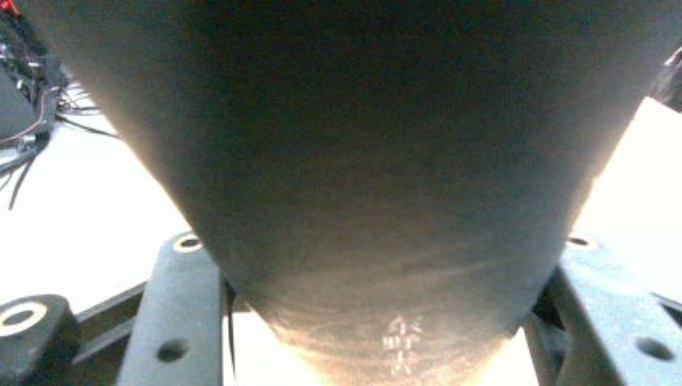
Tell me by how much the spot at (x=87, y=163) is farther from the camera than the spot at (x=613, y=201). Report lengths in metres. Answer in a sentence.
Seen from the camera, the spot at (x=87, y=163) lies further off than the spot at (x=613, y=201) by about 0.869 meters.

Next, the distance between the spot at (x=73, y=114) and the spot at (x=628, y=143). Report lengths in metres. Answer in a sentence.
A string stretched from the spot at (x=73, y=114) to the spot at (x=628, y=143) would measure 1.699 meters.

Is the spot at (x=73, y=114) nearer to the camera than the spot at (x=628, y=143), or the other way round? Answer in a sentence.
Measured from the camera, the closer of the spot at (x=628, y=143) and the spot at (x=73, y=114) is the spot at (x=628, y=143).

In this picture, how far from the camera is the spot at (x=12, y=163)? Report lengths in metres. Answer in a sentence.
From the viewpoint of this photo, the spot at (x=12, y=163) is 1.133 meters away.

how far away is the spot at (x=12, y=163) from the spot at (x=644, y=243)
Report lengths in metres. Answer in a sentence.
distance from the spot at (x=644, y=243) to the spot at (x=12, y=163) is roughly 1.579 meters

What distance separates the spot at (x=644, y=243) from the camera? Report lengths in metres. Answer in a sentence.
The spot at (x=644, y=243) has a depth from the camera of 0.281 meters.

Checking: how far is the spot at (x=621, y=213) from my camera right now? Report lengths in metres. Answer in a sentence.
The range from the camera to the spot at (x=621, y=213) is 0.303 meters.

